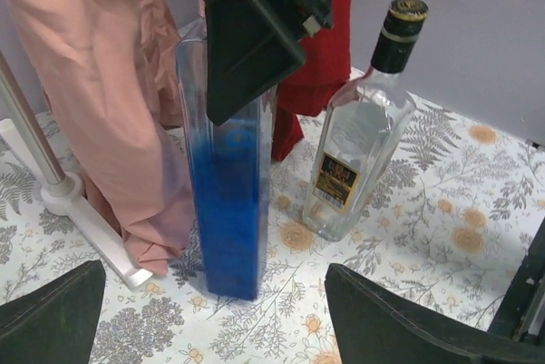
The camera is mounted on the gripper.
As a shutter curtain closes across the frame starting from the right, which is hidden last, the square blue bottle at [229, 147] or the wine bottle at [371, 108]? the square blue bottle
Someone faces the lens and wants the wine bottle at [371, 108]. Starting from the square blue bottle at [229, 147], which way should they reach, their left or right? left
